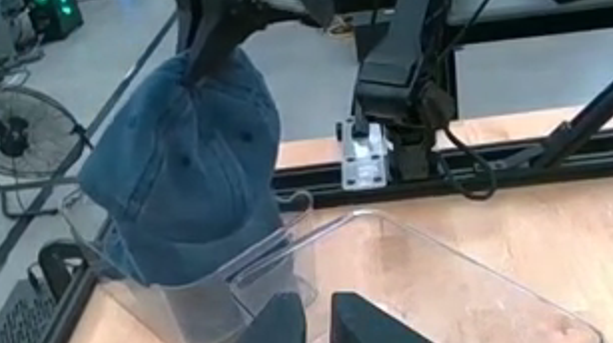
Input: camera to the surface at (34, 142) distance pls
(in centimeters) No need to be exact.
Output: 264 centimeters.
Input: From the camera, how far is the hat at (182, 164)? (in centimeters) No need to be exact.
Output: 52 centimeters.
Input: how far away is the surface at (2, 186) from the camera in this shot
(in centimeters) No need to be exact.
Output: 284 centimeters.
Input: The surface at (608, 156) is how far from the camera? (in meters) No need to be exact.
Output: 0.75 meters.
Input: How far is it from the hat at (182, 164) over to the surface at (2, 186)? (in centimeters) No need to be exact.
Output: 266 centimeters.
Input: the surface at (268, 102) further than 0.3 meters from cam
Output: Yes.
